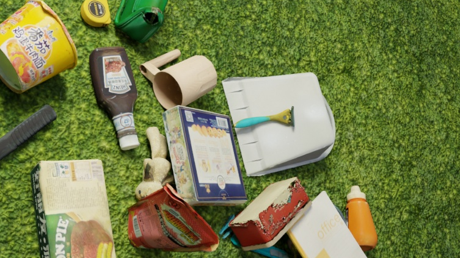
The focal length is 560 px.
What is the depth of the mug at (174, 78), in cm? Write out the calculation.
Edges: (154, 95), (211, 61)
Actual size across the view ~ 13.1 cm
Apparent size = sqrt((211 - 154)**2 + (95 - 61)**2) = 66 px
Distance from the camera = focal length * actual size / apparent size = 560 * 13.1 / 66 = 111.2 cm
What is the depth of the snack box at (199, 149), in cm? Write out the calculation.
Edges: (194, 108), (213, 205)
Actual size across the view ~ 18.9 cm
Apparent size = sqrt((213 - 194)**2 + (205 - 108)**2) = 99 px
Distance from the camera = focal length * actual size / apparent size = 560 * 18.9 / 99 = 106.9 cm
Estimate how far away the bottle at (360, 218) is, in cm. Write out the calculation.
Edges: (351, 187), (368, 250)
Actual size across the view ~ 14.7 cm
Apparent size = sqrt((368 - 351)**2 + (250 - 187)**2) = 65 px
Distance from the camera = focal length * actual size / apparent size = 560 * 14.7 / 65 = 126.6 cm
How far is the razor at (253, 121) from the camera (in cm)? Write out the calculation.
Edges: (235, 123), (294, 120)
Actual size across the view ~ 12.3 cm
Apparent size = sqrt((294 - 235)**2 + (123 - 120)**2) = 59 px
Distance from the camera = focal length * actual size / apparent size = 560 * 12.3 / 59 = 116.7 cm
